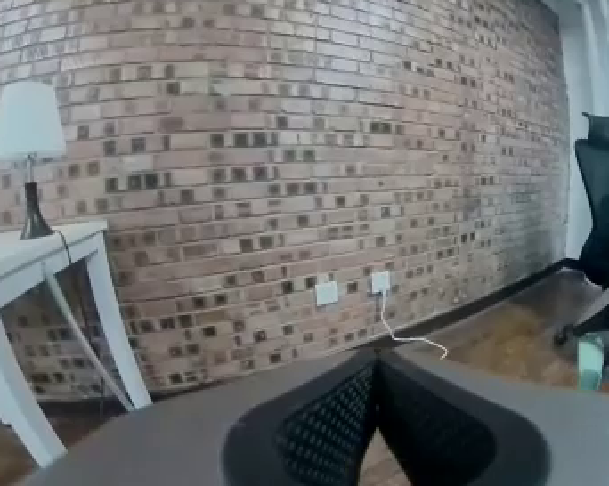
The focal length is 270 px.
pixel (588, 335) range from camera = 0.188 m
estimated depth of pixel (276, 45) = 0.858 m
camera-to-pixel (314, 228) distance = 1.047 m
